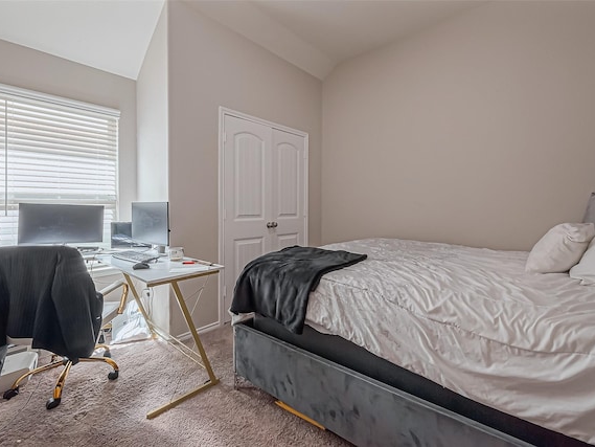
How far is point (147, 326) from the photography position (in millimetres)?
2508

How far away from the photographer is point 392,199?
3.33m

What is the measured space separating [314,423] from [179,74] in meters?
2.73

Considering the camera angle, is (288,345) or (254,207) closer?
(288,345)

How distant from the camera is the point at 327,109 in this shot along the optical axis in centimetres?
389

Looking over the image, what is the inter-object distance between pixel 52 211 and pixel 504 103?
157 inches

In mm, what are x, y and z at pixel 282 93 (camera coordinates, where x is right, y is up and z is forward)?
(-178, 1523, 3394)

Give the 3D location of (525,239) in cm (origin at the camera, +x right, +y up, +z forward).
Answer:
(194, -13, 255)

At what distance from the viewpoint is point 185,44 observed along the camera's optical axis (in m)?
2.48

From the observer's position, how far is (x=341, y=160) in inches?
148

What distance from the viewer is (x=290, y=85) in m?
3.48

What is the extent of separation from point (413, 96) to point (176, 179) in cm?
256

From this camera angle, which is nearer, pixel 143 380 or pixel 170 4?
pixel 143 380

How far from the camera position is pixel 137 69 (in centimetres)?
289

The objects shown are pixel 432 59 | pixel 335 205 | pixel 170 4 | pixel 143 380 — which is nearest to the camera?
pixel 143 380

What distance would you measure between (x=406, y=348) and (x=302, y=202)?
2.70 m

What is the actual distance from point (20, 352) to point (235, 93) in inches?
108

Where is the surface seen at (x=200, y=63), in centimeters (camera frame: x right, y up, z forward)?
(-89, 145, 260)

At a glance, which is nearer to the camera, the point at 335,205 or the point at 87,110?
the point at 87,110

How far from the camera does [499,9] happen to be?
8.62 ft

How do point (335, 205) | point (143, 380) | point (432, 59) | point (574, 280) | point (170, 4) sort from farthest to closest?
1. point (335, 205)
2. point (432, 59)
3. point (170, 4)
4. point (143, 380)
5. point (574, 280)

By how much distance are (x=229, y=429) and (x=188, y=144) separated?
2.13 m

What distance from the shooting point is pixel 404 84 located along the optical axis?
3187 millimetres
